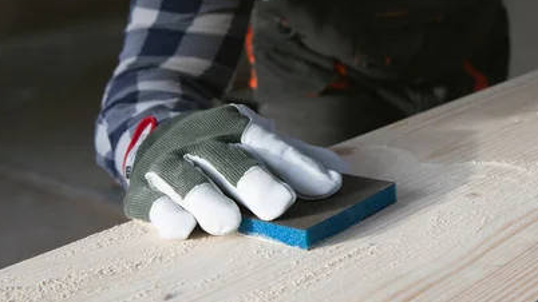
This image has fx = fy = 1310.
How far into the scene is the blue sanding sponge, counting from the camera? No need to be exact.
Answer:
roughly 37 inches
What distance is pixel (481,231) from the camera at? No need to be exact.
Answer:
roughly 37 inches
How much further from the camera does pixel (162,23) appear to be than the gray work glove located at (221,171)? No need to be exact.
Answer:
roughly 13 inches
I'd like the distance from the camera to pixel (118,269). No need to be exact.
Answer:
roughly 36 inches
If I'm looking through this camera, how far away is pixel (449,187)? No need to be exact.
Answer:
roughly 40 inches
